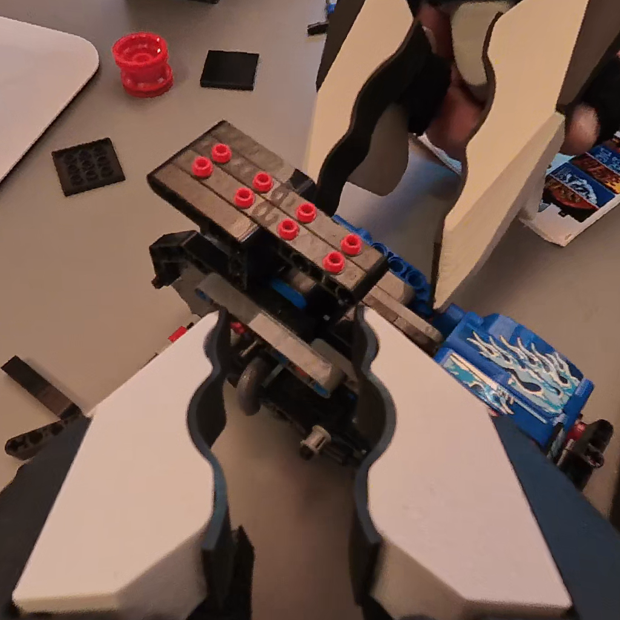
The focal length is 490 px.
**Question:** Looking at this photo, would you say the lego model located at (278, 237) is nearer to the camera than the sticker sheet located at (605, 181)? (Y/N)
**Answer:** Y

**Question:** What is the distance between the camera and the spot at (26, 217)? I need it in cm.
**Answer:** about 24.9 cm

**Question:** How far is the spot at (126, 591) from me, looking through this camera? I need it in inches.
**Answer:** about 2.3 in

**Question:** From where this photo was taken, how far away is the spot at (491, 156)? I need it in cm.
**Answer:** about 15.5 cm

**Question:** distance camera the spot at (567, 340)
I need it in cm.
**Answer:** about 22.5 cm

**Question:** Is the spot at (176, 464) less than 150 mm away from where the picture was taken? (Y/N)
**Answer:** Y

